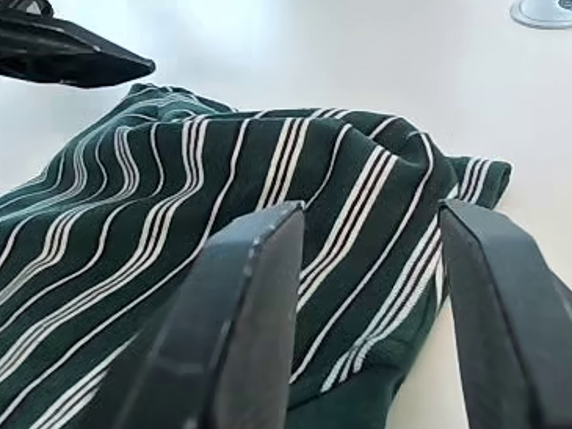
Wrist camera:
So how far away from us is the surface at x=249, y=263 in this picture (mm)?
roughly 74 mm
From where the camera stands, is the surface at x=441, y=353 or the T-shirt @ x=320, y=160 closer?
the surface at x=441, y=353
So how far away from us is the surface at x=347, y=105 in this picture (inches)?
roughly 10.2 in
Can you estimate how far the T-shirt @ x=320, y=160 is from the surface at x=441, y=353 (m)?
roughly 0.087 m
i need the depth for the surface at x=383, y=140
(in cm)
roughly 19.0 cm
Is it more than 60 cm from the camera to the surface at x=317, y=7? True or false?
false
